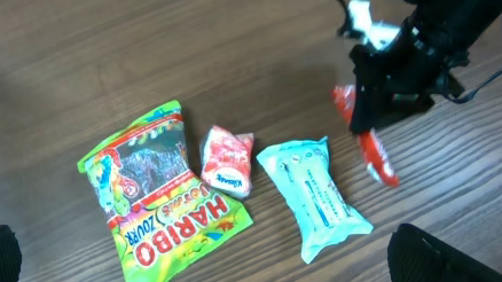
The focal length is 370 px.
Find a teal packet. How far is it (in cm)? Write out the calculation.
Location: (295, 159)
Endpoints: (287, 142), (338, 243)
Size in the image = √((338 - 287)² + (243 - 142)²) = 113 px
True size ≈ 11.6 cm
Distance = focal length · true size / size in the image = 370 · 11.6 / 113 = 38.0 cm
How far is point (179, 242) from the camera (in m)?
0.38
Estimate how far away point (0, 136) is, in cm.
46.1
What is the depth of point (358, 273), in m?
0.39
